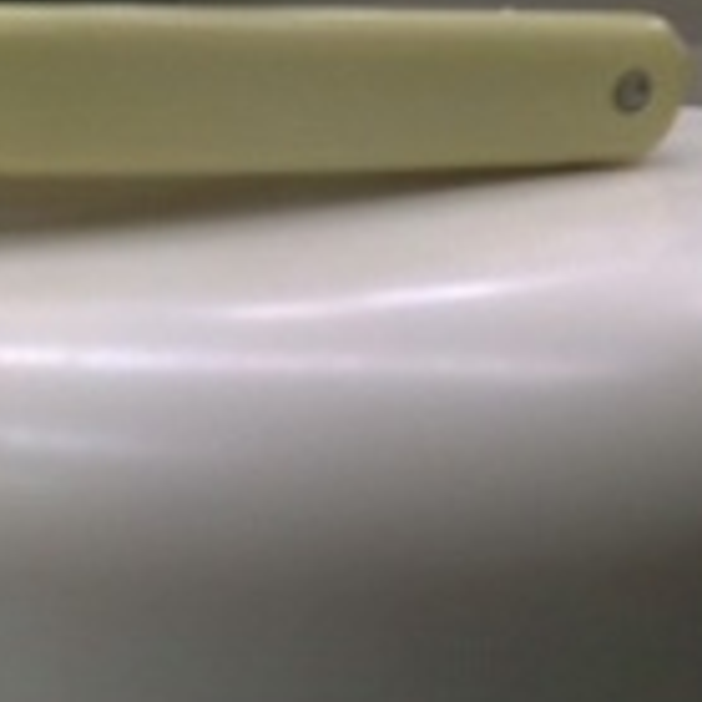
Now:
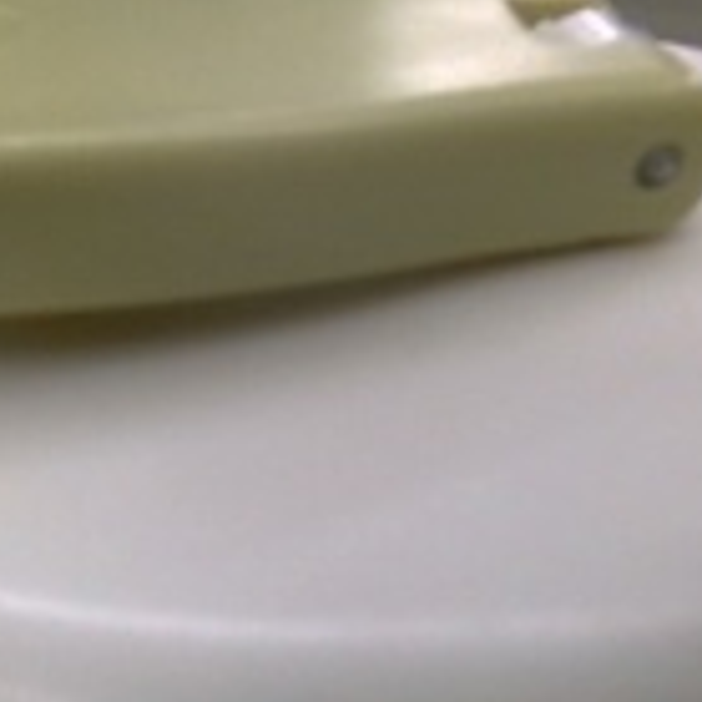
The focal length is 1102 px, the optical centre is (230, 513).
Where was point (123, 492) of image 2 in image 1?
moved
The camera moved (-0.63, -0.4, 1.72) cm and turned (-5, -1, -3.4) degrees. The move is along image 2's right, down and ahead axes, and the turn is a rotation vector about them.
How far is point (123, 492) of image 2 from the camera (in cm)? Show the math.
In image 1: it moved, so can't triangulate
Depth by eye ~ 5.0 cm
